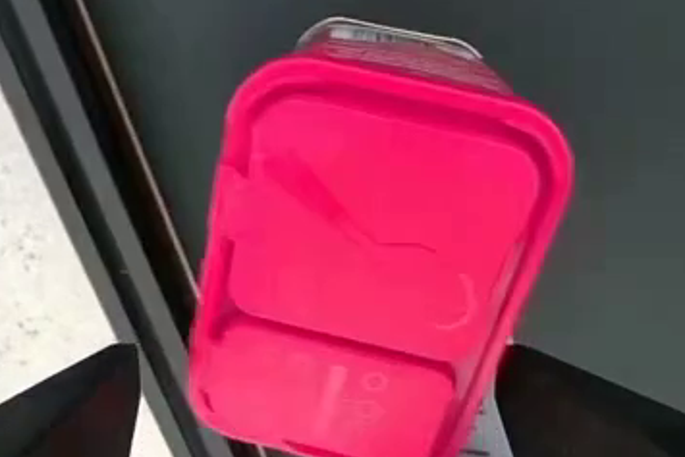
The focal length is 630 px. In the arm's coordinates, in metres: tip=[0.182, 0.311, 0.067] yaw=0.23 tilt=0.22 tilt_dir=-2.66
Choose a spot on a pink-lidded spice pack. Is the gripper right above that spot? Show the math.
Pink-lidded spice pack: pixel (373, 270)
Where the gripper would land: (329, 365)
Error right in the image ≈ 0.007 m
Error up in the image ≈ 0.026 m
Image right, in the arm's axes = (cos(yaw), sin(yaw)) = (cos(0.23), sin(0.23)) = (0.974, 0.228)
Image up, in the arm's axes = (-sin(yaw), cos(yaw)) = (-0.228, 0.974)
Move = error right · image right + error up · image up = 0.007 · (0.974, 0.228) + 0.026 · (-0.228, 0.974) = (0.001, 0.027) m
Target = tip + move = (0.182, 0.311) + (0.001, 0.027) = (0.183, 0.338) m
Distance to move = √(0.001² + 0.027²) = 0.027 m
Lined up (within 0.02 m)? 0.027 ≥ 0.02, so no
